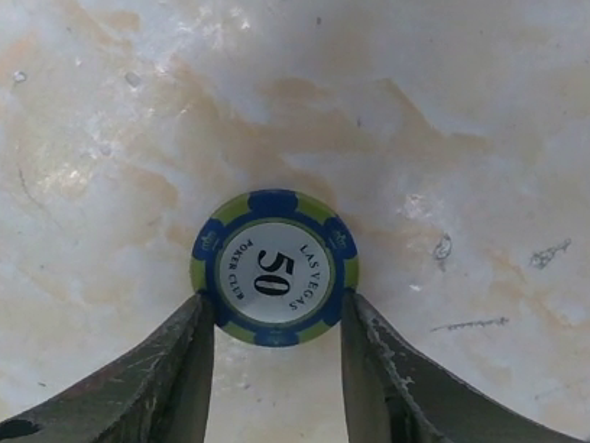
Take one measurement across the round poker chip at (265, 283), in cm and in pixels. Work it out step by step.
True size ~ 3.8 cm
Edge pixels: (239, 337), (308, 197)
Size in pixels = sqrt((308 - 239)**2 + (337 - 197)**2) = 156 px
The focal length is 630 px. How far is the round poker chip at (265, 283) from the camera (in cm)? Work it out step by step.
Distance = focal length * true size / size in pixels = 630 * 3.8 / 156 = 15.3 cm
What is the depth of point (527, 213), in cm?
14.5
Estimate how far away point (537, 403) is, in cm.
16.3
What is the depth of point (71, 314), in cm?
15.4
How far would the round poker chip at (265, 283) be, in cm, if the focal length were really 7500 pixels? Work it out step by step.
Distance = focal length * true size / size in pixels = 7500 * 3.8 / 156 = 182.7 cm
